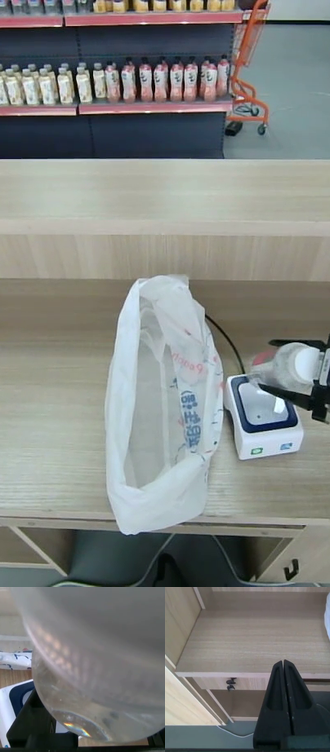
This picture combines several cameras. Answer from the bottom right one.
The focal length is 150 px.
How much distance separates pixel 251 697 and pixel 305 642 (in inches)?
25.22

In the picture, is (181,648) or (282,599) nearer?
(181,648)

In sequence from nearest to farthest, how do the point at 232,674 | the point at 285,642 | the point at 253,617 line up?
1. the point at 232,674
2. the point at 285,642
3. the point at 253,617

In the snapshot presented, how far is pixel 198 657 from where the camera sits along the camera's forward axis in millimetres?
518

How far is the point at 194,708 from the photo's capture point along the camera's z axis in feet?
2.475

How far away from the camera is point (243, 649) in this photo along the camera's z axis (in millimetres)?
521

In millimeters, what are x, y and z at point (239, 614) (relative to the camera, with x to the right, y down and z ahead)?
(-30, -222, 633)

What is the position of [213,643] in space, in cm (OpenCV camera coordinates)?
(-11.5, -8.9, 54.9)

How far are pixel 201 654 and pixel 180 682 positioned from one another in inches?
4.83

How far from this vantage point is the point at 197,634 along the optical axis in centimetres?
58.1

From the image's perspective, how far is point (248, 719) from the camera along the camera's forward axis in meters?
1.040

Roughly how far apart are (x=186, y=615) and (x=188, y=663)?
18.4cm

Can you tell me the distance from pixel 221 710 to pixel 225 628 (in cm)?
49.4

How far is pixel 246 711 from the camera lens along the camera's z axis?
100.4cm

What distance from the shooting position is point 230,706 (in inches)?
38.42

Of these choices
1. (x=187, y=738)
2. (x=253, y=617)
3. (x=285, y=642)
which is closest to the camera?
(x=285, y=642)

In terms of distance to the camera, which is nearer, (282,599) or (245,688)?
(245,688)

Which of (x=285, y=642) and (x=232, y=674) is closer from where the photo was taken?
(x=232, y=674)

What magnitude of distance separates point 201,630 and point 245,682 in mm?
256

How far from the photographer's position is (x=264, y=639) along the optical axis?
0.540 m

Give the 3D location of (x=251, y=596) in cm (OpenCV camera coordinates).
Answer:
(2.0, -33.3, 70.7)

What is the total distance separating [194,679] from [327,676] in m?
0.442

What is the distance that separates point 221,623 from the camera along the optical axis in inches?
23.96
